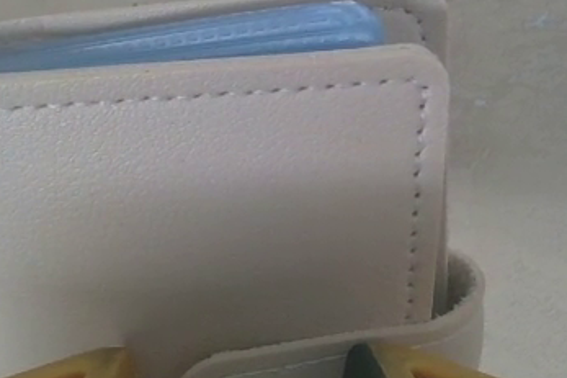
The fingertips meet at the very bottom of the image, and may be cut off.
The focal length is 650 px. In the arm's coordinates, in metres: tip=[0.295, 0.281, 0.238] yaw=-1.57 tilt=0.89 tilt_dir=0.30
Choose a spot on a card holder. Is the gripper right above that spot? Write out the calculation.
Card holder: pixel (182, 211)
Where the gripper would land: (250, 375)
Gap right in the image: about 0.000 m
Gap up in the image: about 0.018 m
Image right, in the arm's axes = (cos(yaw), sin(yaw)) = (cos(-1.57), sin(-1.57)) = (0.001, -1.000)
Image up, in the arm's axes = (-sin(yaw), cos(yaw)) = (1.000, 0.001)
Move = gap right * image right + gap up * image up = 0.000 * (0.001, -1.000) + 0.018 * (1.000, 0.001) = (0.018, 0.000) m
Goal = tip + move = (0.295, 0.281) + (0.018, 0.000) = (0.313, 0.281) m
Distance to move = sqrt(0.018^2 + 0.000^2) = 0.018 m
Lined up (within 0.02 m)? 0.018 < 0.02, so yes
